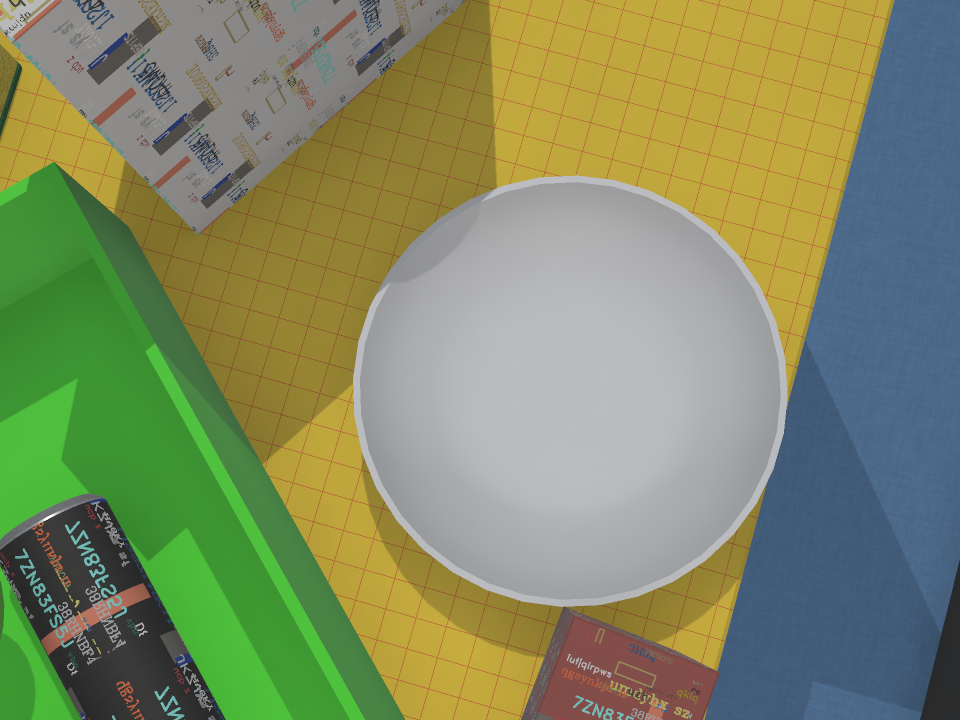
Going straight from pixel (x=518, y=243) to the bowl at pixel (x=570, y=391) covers 7.2 cm.
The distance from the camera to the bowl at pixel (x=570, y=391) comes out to 73.2 cm.
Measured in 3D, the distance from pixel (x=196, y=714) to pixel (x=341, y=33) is 29.5 cm.
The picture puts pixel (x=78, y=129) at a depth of 76.0 cm.
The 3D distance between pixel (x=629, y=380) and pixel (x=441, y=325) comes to 9.0 cm.
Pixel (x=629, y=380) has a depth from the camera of 73.2 cm.
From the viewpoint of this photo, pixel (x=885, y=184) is 167.4 cm away.
